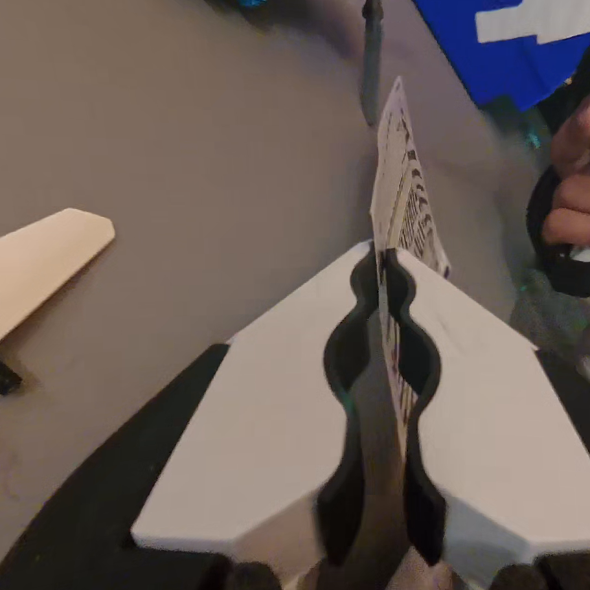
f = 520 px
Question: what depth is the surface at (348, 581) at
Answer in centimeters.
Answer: 16.5

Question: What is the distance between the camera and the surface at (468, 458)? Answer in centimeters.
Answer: 7.1

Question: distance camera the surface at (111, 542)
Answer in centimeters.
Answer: 6.9

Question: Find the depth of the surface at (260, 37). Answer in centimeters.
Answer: 23.3

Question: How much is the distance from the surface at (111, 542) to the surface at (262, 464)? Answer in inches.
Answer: 0.8

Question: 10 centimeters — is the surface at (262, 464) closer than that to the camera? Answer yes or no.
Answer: Yes.

